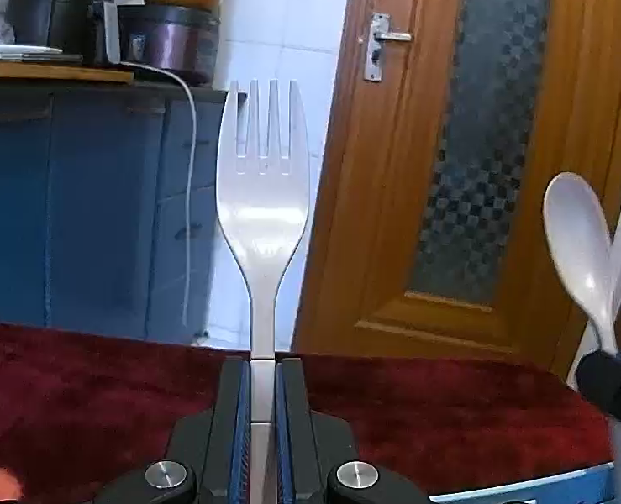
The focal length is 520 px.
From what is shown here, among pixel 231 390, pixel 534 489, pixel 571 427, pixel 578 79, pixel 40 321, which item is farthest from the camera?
pixel 578 79

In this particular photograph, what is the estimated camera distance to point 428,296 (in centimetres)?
142.7

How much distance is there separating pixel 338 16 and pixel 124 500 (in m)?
1.444

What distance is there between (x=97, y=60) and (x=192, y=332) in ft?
2.894

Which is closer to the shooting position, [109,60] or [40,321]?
[40,321]

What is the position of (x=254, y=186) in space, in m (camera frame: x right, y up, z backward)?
(-0.015, 0.018, -0.140)

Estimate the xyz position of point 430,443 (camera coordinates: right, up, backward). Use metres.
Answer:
(0.084, -0.132, -0.336)

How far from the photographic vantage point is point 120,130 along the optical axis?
3.040 ft

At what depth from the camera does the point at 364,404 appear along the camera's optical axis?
0.372 m

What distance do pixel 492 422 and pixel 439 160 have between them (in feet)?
3.419

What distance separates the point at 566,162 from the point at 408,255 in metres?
0.511

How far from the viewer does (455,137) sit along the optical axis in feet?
4.269

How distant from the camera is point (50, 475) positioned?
0.765 feet

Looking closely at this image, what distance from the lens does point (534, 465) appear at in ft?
1.051

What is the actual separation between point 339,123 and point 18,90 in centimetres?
86.9

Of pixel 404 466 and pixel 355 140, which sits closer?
pixel 404 466

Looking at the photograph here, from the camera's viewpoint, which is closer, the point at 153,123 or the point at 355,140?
the point at 153,123

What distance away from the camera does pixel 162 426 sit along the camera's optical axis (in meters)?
0.303

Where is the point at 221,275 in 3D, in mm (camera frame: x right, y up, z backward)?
(-278, -76, -1610)

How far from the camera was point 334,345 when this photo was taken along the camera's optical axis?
1484mm

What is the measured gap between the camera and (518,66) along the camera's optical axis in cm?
122.9

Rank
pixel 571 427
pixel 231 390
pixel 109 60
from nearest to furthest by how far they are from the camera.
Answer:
pixel 231 390
pixel 571 427
pixel 109 60

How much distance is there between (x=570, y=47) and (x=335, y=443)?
142.3cm
